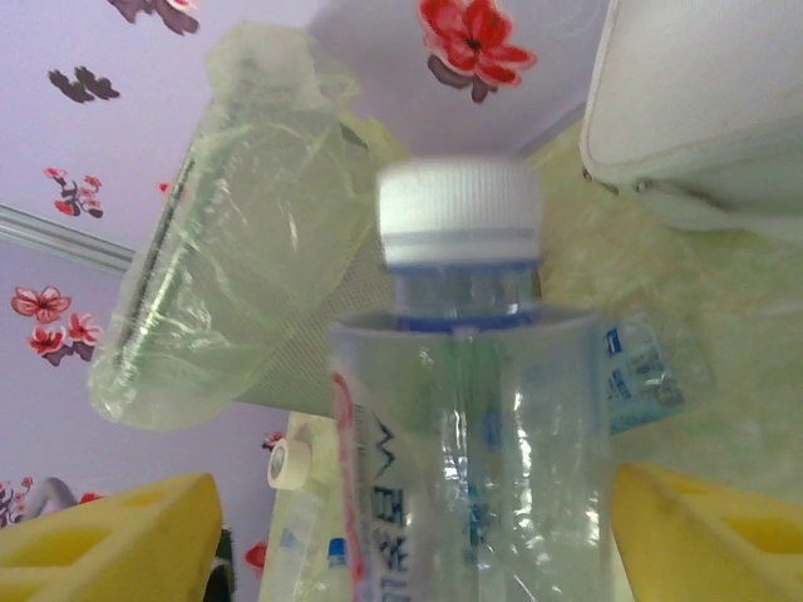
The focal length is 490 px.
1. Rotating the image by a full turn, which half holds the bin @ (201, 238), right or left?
left
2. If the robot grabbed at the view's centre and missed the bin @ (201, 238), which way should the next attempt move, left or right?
left
